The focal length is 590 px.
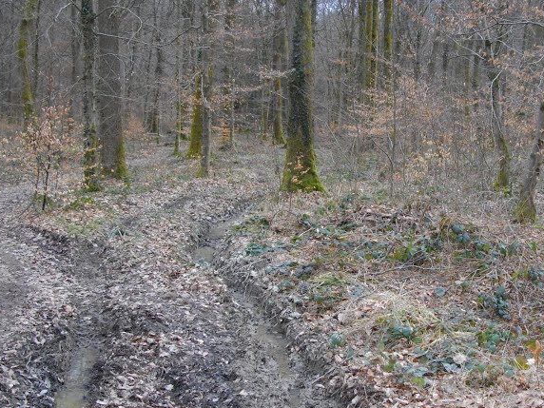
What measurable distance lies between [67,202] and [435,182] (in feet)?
29.6

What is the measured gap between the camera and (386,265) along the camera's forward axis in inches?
380

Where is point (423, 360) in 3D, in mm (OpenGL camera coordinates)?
(1786, -1847, -6699)

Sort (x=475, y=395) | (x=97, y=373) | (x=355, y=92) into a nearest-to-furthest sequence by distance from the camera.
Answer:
(x=475, y=395), (x=97, y=373), (x=355, y=92)

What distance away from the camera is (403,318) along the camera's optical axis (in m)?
7.56

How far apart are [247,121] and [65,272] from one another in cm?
2932

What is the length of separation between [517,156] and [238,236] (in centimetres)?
897

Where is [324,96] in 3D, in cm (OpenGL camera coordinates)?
(316, 629, -3500)

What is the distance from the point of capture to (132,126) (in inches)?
1294

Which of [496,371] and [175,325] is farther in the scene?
[175,325]

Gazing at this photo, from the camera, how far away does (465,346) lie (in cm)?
678

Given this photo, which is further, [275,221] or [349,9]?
[349,9]

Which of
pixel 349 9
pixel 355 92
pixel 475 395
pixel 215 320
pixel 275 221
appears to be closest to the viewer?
pixel 475 395

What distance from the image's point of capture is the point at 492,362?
6.34 meters

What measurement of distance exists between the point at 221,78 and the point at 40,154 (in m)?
11.7

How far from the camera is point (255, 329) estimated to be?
8.80 metres

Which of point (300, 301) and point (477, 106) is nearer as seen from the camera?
point (300, 301)

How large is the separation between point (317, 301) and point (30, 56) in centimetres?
2878

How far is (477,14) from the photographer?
13.7 meters

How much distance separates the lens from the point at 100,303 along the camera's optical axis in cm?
941

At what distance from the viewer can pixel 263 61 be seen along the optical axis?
36.7 metres

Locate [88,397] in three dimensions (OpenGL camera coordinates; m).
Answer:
(-2.10, -2.23, -6.77)

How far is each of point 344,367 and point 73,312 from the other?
4.38 m
